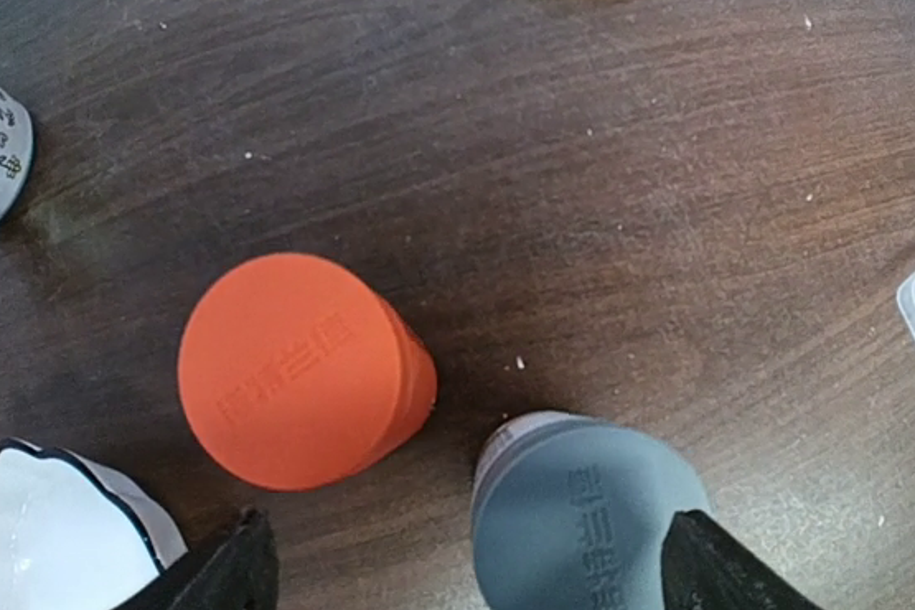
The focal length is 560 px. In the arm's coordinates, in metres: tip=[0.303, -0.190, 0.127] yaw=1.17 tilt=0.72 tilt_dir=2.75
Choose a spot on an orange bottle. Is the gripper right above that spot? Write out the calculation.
Orange bottle: pixel (305, 378)
Going straight down, the gripper lands at: (471, 536)
Offset right in the image ~ -0.034 m
Offset up in the image ~ 0.032 m
Image right, in the arm's axes = (cos(yaw), sin(yaw)) = (cos(1.17), sin(1.17)) = (0.390, 0.921)
Image up, in the arm's axes = (-sin(yaw), cos(yaw)) = (-0.921, 0.390)
Move = offset right * image right + offset up * image up = -0.034 * (0.390, 0.921) + 0.032 * (-0.921, 0.390) = (-0.043, -0.019) m
New position = tip + move = (0.303, -0.190) + (-0.043, -0.019) = (0.260, -0.209) m
Distance to move = sqrt((-0.043)**2 + (-0.019)**2) = 0.047 m
Lined up (within 0.02 m)? 0.047 >= 0.02, so no
